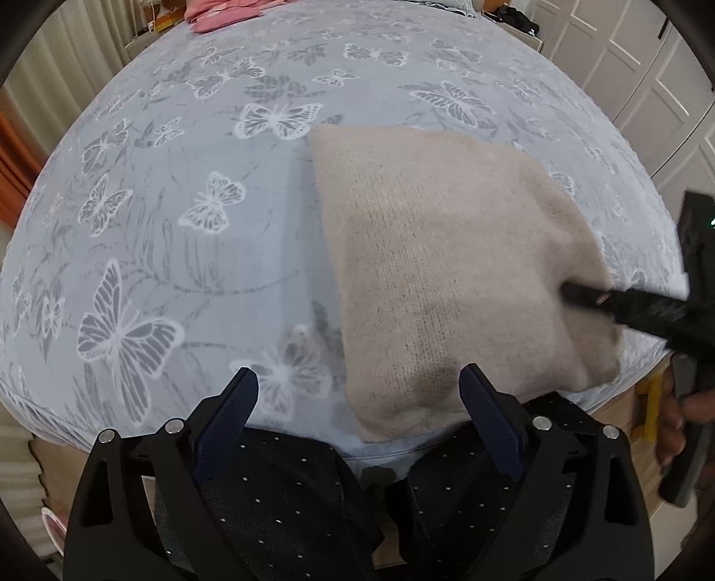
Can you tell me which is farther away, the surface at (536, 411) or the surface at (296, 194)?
the surface at (296, 194)

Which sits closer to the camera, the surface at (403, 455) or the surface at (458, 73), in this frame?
the surface at (403, 455)

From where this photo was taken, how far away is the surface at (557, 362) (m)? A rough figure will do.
~0.15 metres

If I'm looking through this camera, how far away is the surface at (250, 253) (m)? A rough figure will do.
~0.22 metres

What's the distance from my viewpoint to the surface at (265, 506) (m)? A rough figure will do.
~0.12 metres

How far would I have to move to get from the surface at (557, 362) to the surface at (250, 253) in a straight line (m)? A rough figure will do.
~0.25 metres

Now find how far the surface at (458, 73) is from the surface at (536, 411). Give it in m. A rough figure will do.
~0.56 metres

